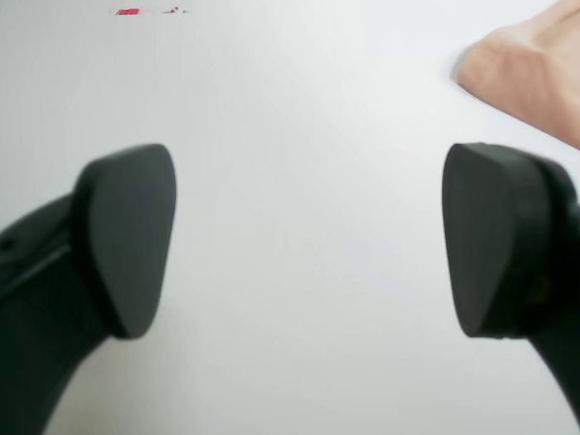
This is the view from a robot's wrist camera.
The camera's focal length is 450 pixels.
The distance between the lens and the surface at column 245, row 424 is 20.8 centimeters.
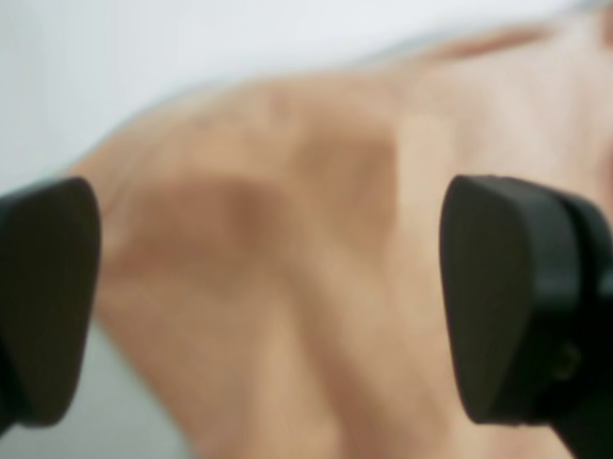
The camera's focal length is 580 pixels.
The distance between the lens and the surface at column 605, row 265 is 7.6 centimeters.
